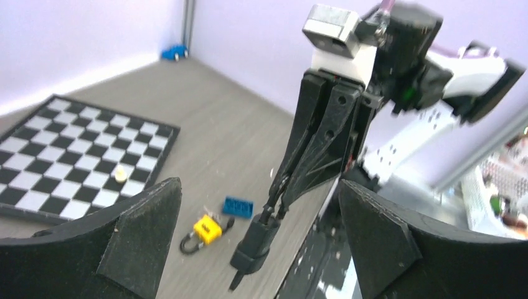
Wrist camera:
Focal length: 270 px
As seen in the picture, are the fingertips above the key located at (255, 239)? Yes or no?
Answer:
yes
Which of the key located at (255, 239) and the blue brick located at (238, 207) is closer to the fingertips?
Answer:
the key
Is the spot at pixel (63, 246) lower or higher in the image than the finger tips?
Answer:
lower
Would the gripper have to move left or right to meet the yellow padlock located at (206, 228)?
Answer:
left
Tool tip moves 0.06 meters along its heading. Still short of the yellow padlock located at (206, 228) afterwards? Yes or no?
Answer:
yes
